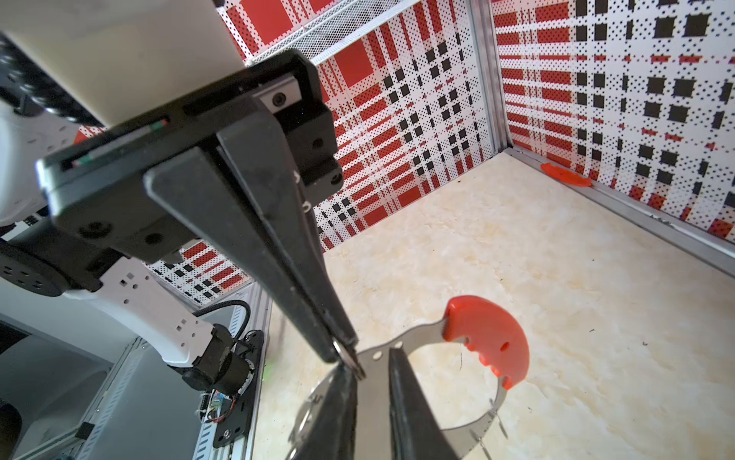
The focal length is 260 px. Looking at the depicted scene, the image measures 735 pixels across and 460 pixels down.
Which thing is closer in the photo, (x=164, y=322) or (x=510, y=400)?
(x=510, y=400)

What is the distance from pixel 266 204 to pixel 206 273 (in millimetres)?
821

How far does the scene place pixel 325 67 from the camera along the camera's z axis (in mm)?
562

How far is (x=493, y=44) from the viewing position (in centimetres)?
58.4

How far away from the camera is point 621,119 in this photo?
1.366 feet

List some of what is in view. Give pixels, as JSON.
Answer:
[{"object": "grey band", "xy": [417, 334]}]

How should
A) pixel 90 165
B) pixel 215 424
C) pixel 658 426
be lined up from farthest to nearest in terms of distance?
pixel 215 424
pixel 658 426
pixel 90 165

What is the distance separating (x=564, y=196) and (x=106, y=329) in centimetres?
130.5

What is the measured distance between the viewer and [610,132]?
1.462 feet

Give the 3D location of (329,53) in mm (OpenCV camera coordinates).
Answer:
(-77, -293, 470)

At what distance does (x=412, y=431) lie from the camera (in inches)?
2.38

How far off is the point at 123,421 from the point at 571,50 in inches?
46.82

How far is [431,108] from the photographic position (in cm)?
65.4

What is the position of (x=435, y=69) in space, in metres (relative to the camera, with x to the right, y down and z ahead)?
(0.150, -0.345, 0.610)

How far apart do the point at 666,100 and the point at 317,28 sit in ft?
1.850

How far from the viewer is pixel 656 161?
40.1 centimetres

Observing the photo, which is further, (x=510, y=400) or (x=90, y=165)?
(x=510, y=400)

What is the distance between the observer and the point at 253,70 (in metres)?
0.100
